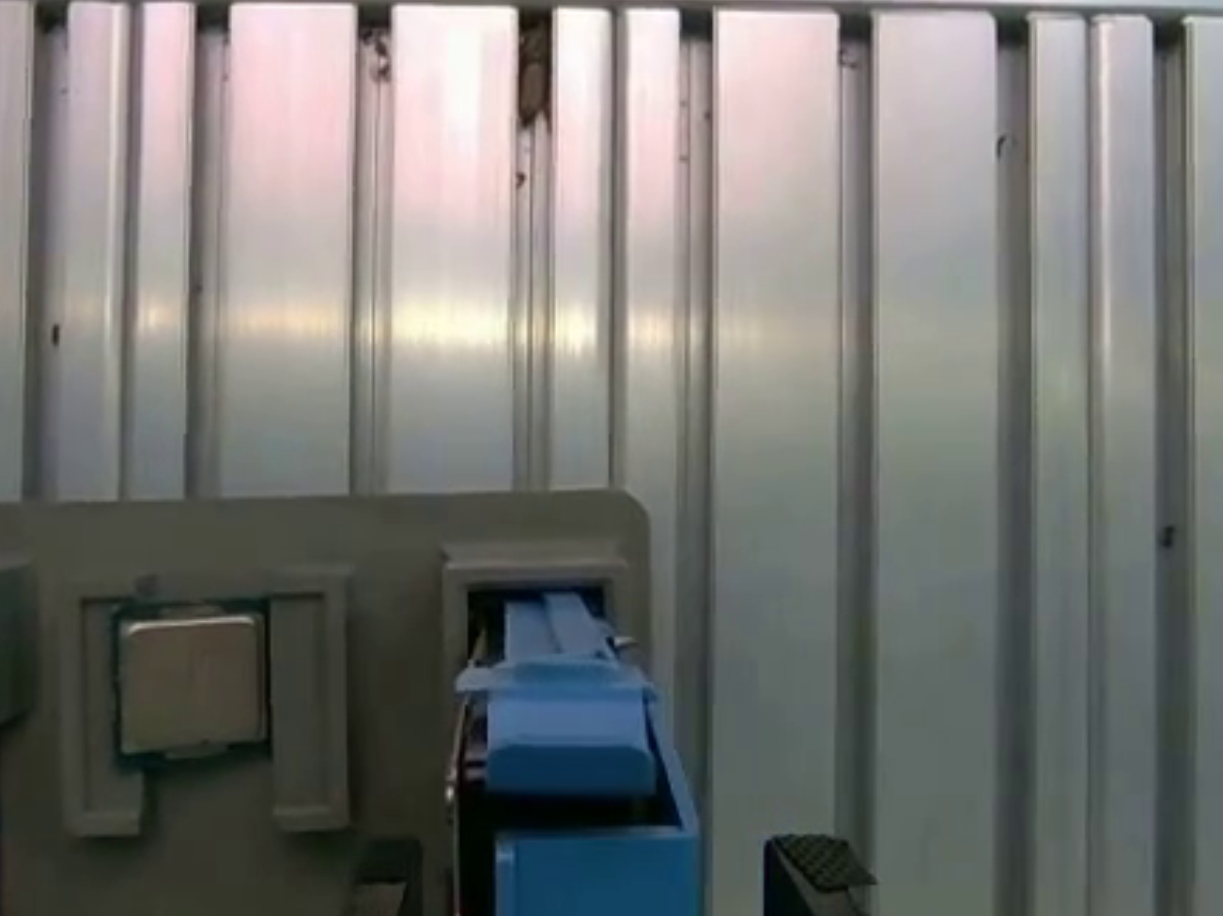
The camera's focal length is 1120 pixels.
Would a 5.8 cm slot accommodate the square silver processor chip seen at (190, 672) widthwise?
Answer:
Yes.
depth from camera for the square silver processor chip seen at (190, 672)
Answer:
About 253 mm.
